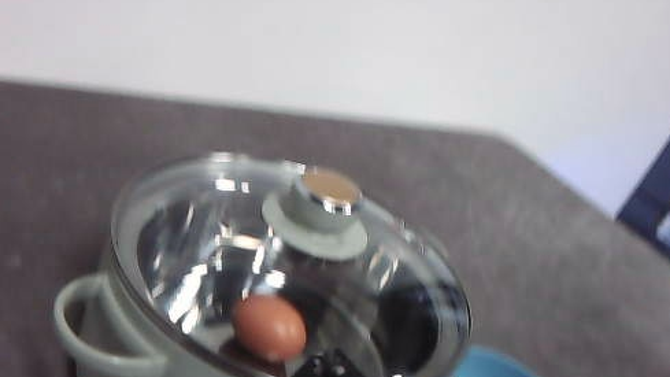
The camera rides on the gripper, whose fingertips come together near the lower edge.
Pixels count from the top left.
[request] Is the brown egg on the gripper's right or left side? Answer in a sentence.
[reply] To line up with the brown egg, the gripper must shift left.
